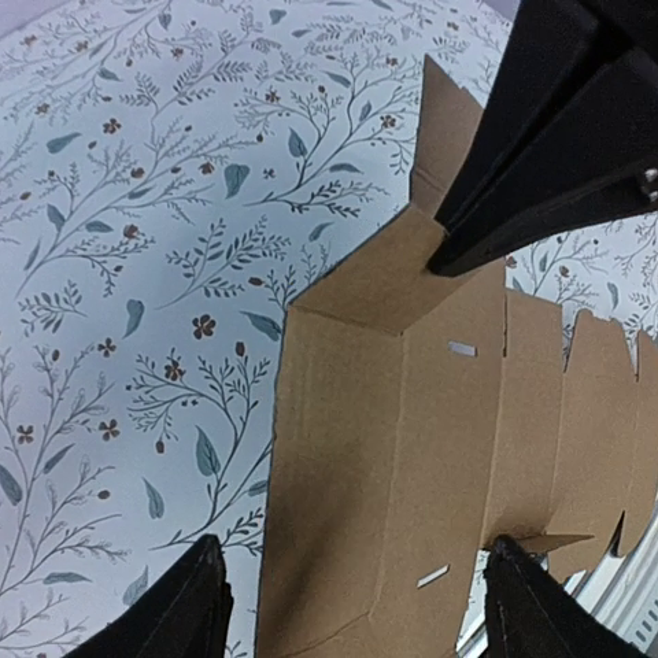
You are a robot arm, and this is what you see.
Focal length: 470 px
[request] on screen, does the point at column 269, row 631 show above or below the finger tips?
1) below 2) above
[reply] 1
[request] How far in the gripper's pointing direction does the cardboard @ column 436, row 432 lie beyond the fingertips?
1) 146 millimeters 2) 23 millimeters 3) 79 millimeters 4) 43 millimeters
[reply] 3
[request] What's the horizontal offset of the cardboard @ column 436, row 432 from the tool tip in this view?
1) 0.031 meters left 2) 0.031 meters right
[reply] 2
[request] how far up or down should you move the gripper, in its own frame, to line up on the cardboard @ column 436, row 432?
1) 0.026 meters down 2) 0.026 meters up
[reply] 1
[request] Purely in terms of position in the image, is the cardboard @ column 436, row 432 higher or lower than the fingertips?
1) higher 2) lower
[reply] 1
